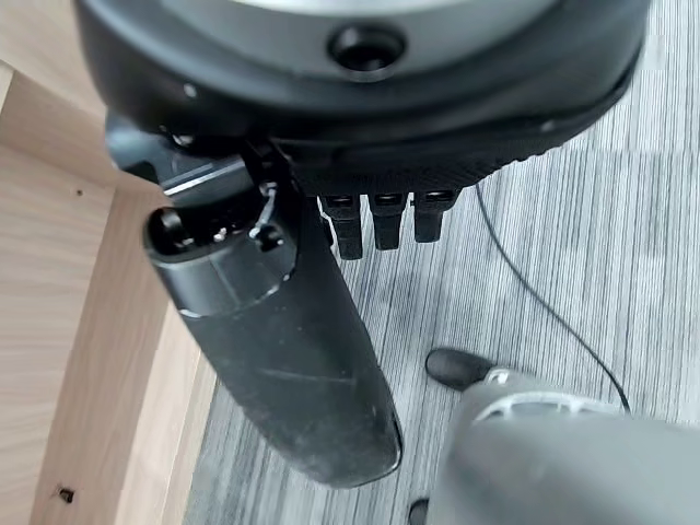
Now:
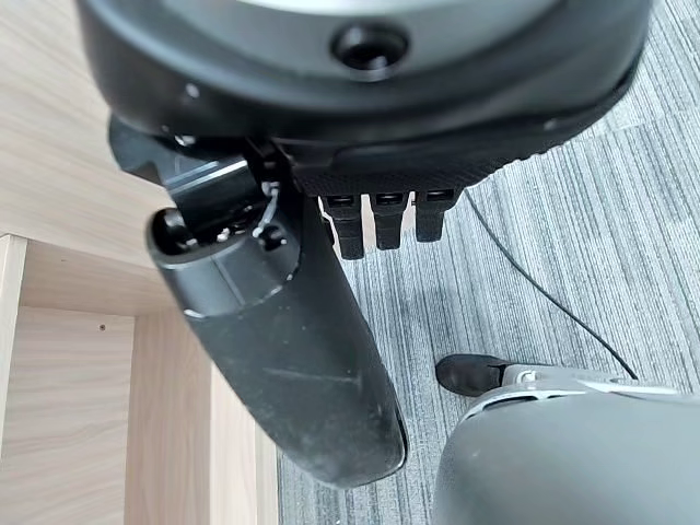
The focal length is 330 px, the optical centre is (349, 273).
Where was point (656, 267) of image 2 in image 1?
[614, 291]
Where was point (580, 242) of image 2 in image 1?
[556, 248]
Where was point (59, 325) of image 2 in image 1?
[36, 177]
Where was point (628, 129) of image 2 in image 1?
[644, 154]
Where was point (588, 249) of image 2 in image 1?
[561, 258]
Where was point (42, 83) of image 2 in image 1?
out of view
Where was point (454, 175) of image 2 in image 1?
on the gripper
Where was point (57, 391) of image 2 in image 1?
[22, 240]
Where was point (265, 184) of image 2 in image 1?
on the gripper
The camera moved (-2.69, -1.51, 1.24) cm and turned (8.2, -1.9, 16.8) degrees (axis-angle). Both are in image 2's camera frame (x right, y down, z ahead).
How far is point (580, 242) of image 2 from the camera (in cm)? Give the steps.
In image 1: (556, 248)
Lens distortion: small
Corrected for the turn = (556, 248) rotated by (-8.2, 1.9, -16.8) degrees = (559, 234)
Disparity in x = 559 - 580 = -21 px
Pixels from centre = 559 - 349 = 210 px
Depth = (focal length · move right - pixels from centre · move ahead) / disparity = (330 · (-2.69) - 210 · 1.24) / (-21) = (-887.7 - 260.4) / (-21) = -1148.1 / (-21) = 54.7 cm
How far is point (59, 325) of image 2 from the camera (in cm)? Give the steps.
In image 1: (36, 177)
Lens distortion: small
Corrected for the turn = (36, 177) rotated by (-8.2, 1.9, -16.8) degrees = (52, 316)
Disparity in y = 316 - 325 = -9 px, too small to triangulate
Depth by eye ≈ 58.9 cm
